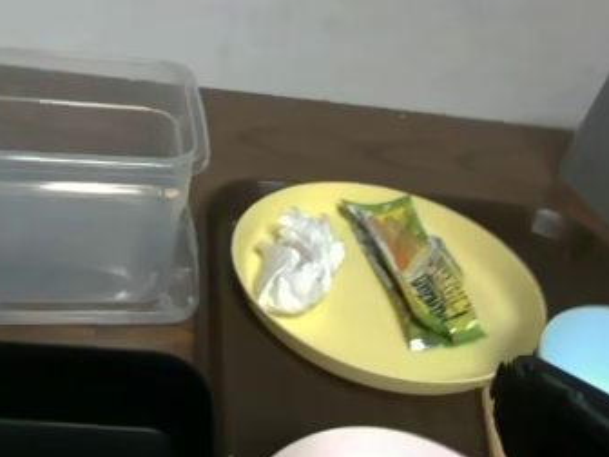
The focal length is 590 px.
left or right: which way must the smooth round yellow plate at (x=345, y=334) be moved to line up with the gripper?
left

If the goal is clearance from the white tissue, is the correct sideways move for the gripper right or left?
left

From the smooth round yellow plate at (x=345, y=334), is the white tissue down or up in the frame?
up

